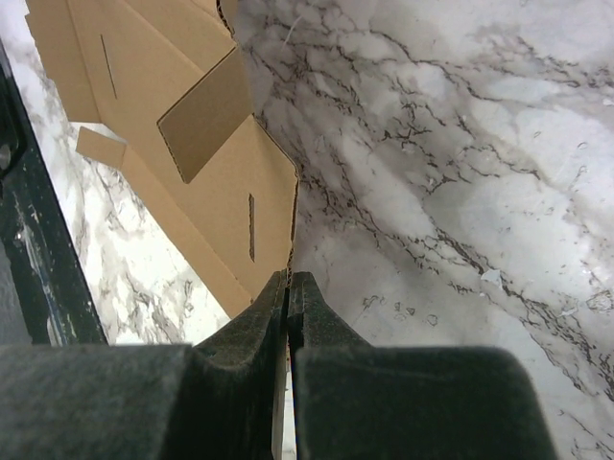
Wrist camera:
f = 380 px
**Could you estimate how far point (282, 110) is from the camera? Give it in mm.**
Roughly 248 mm.

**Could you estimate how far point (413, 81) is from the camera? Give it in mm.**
Roughly 204 mm.

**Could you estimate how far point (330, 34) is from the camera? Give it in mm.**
Roughly 230 mm.

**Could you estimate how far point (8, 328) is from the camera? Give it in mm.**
Roughly 454 mm.

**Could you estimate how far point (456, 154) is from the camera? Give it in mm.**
Roughly 192 mm.

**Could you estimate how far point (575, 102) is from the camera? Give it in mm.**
Roughly 166 mm.

